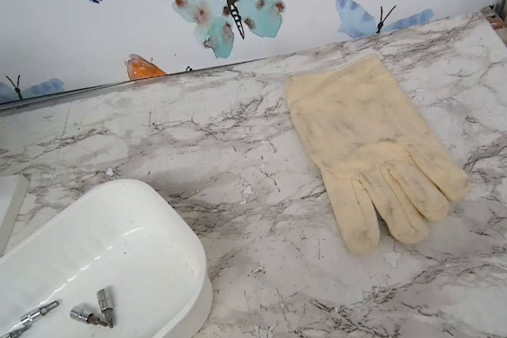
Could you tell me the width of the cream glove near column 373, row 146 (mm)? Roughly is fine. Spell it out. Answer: One hundred twenty-eight millimetres.
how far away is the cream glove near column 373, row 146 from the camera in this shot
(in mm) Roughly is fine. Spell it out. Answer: Four hundred five millimetres.
